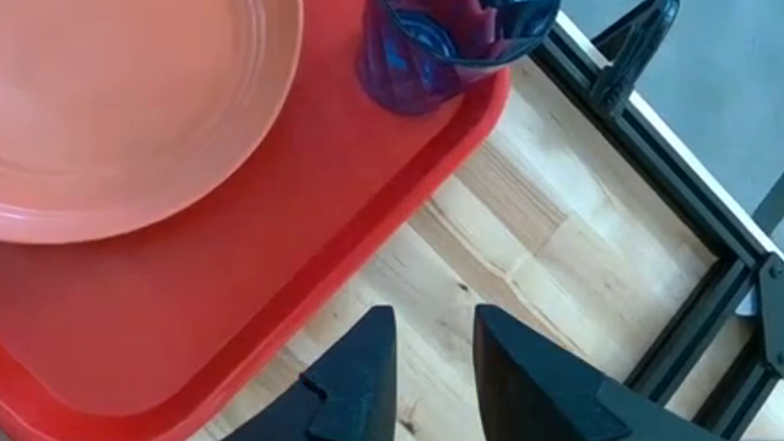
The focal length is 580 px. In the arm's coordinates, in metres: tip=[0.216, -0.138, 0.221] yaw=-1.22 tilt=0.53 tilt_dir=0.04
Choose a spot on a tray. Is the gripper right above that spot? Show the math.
Tray: pixel (98, 340)
Where the gripper would land: (331, 318)
Offset right in the picture ≈ -0.126 m
Offset up in the picture ≈ -0.013 m
Picture right, in the arm's axes = (cos(yaw), sin(yaw)) = (cos(-1.22), sin(-1.22)) = (0.344, -0.939)
Picture up, in the arm's axes = (-sin(yaw), cos(yaw)) = (0.939, 0.344)
Move = offset right · picture right + offset up · picture up = -0.126 · (0.344, -0.939) + (-0.013) · (0.939, 0.344) = (-0.056, 0.114) m
Target = tip + move = (0.216, -0.138) + (-0.056, 0.114) = (0.160, -0.024) m
Length of the move = √((-0.056)² + 0.114²) = 0.127 m
Lined up (within 0.02 m)? 0.127 ≥ 0.02, so no
